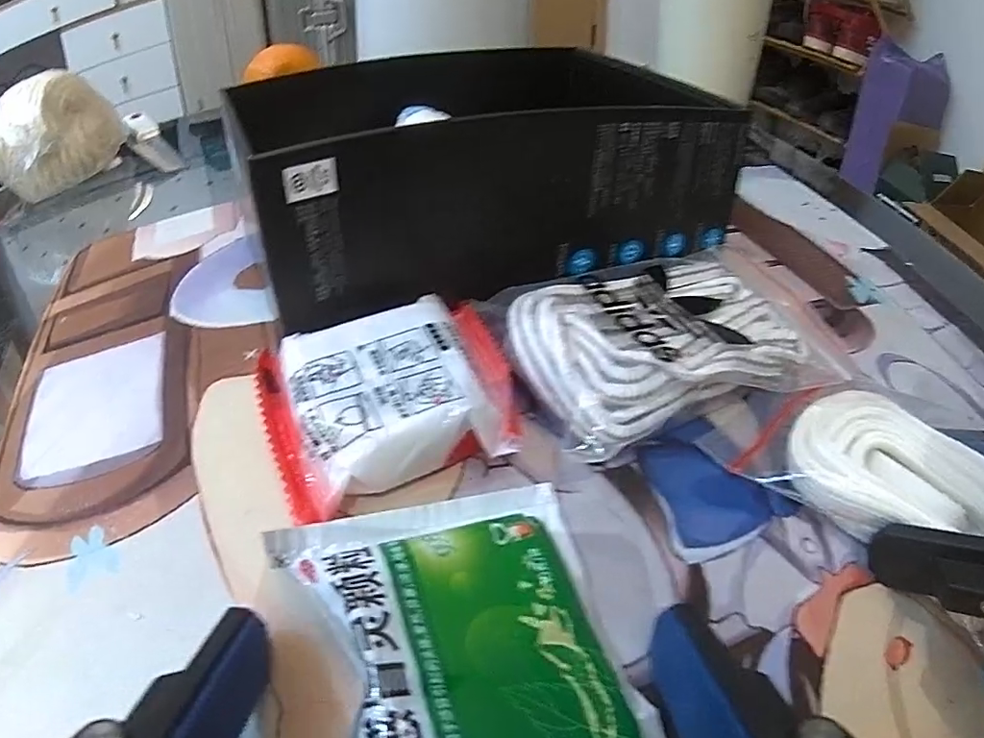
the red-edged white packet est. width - 6 centimeters
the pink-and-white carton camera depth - No pink-and-white carton in this image
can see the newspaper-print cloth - No
